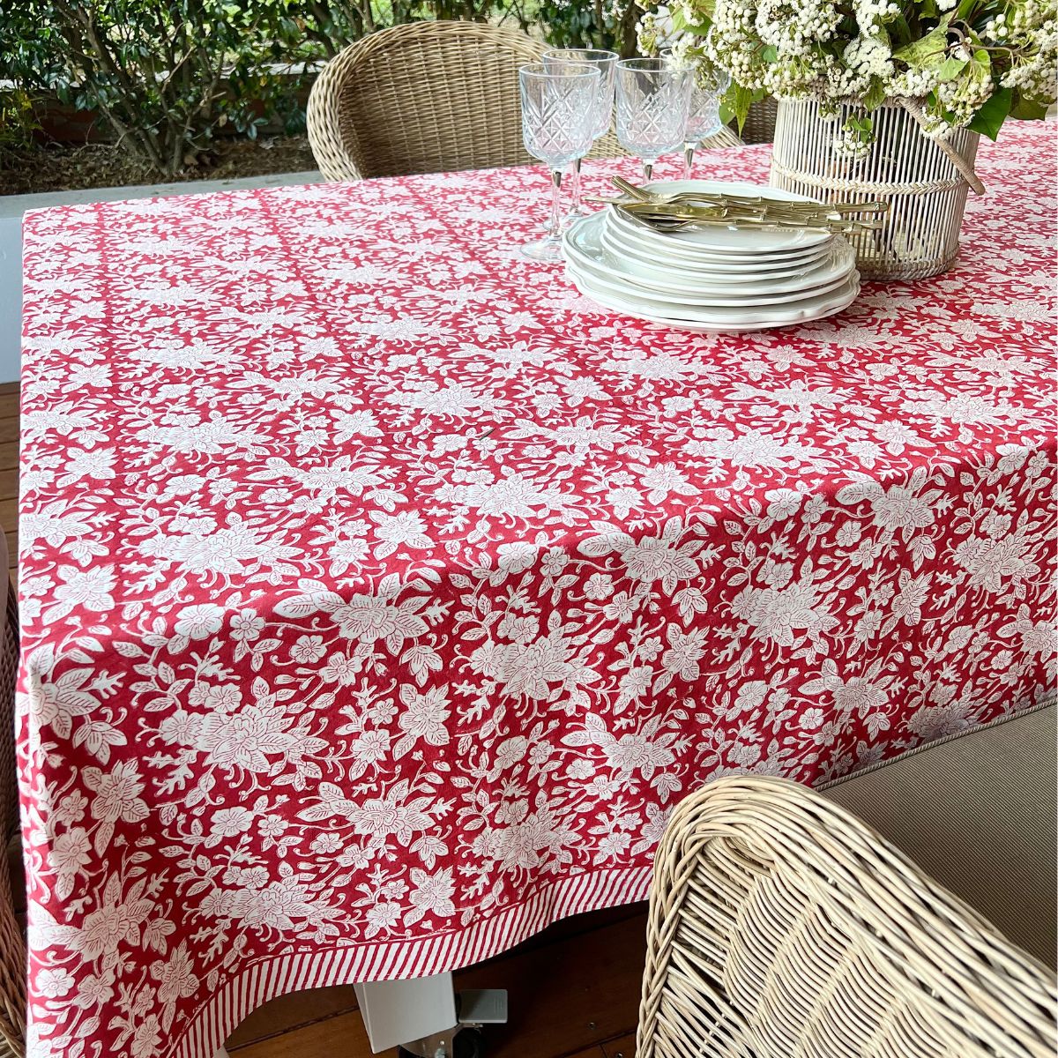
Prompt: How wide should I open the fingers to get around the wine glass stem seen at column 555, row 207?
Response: 1 centimeter

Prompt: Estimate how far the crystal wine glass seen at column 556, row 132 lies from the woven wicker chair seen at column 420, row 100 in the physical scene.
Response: 100 centimeters

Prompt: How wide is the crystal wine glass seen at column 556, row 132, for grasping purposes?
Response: 7 centimeters

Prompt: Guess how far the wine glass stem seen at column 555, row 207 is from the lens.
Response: 178 centimeters

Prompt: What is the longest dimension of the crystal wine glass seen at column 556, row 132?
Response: 20 centimeters

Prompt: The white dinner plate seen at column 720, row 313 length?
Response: 25 centimeters

